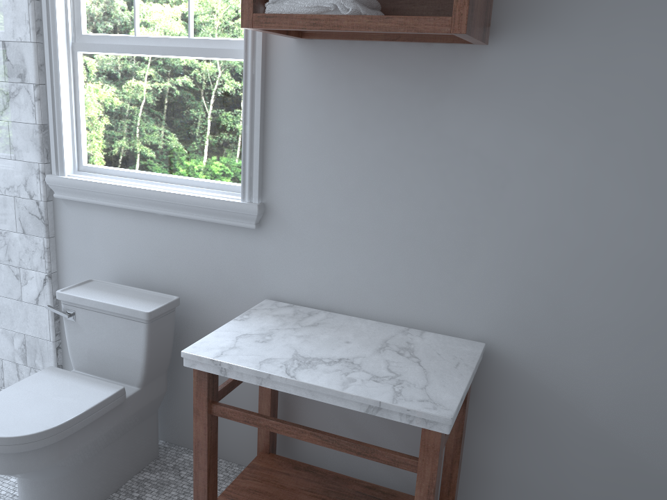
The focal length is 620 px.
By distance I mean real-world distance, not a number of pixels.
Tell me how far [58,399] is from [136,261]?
649mm

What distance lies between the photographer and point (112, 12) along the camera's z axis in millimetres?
13675

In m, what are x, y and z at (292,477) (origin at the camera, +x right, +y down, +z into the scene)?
(-0.15, 0.83, 2.26)

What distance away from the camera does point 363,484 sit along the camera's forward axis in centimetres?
225

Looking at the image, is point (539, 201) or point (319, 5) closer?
point (319, 5)

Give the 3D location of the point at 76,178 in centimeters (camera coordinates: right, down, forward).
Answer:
(-106, -30, 255)

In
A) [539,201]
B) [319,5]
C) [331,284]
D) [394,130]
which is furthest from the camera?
[331,284]

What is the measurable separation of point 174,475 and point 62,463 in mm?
553

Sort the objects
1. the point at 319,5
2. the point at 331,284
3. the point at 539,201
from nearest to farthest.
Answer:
the point at 319,5, the point at 539,201, the point at 331,284

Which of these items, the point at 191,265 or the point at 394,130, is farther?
the point at 191,265

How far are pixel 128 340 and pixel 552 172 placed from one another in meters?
1.61

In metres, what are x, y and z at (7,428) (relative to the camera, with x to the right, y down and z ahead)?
(-1.03, 0.56, 1.95)

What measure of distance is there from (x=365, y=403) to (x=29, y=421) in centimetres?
113

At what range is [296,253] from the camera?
7.43 ft

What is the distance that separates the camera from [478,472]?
218cm

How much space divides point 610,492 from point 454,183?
1129 mm

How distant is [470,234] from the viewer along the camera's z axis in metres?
2.00

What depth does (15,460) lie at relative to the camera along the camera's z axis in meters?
1.94

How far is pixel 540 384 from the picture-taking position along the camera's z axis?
2025 millimetres

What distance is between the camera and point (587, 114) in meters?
1.79

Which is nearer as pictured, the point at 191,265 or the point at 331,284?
the point at 331,284

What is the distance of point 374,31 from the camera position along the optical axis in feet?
5.31

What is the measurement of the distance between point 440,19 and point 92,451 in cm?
184
